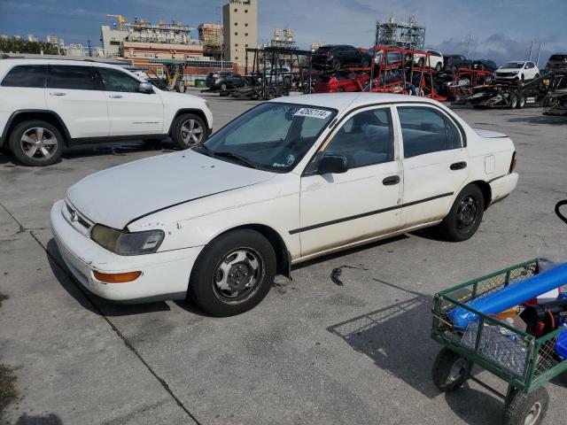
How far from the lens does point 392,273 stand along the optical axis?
4.31 metres

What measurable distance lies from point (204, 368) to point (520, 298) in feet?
6.34

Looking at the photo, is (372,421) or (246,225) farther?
(246,225)

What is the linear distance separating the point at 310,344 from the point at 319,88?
20.5m

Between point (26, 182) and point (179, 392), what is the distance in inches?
227

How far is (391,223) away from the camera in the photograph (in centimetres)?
432

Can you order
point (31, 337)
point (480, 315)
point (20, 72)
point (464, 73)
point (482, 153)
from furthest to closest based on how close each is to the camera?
point (464, 73), point (20, 72), point (482, 153), point (31, 337), point (480, 315)

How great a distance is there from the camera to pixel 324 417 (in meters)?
2.52

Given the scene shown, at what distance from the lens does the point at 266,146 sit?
418cm

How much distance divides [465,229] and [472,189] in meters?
0.46

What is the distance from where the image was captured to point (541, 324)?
2668 millimetres

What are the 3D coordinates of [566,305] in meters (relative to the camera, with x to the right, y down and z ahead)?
(1.74, 0.57, 2.86)

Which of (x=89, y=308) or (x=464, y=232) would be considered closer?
(x=89, y=308)

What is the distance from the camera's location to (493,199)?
5258 mm

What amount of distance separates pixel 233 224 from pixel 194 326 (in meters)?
0.80

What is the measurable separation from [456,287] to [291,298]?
1484 millimetres

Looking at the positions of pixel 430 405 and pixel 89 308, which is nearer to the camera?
pixel 430 405

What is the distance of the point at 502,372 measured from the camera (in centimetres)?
229

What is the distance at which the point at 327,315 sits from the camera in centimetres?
357

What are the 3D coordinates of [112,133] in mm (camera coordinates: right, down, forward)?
(-3218, -1488, 8766)

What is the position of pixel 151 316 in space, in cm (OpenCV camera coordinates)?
(-99, 78, 350)

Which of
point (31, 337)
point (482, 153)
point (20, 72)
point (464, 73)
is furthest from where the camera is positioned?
point (464, 73)

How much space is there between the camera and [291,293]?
12.8ft
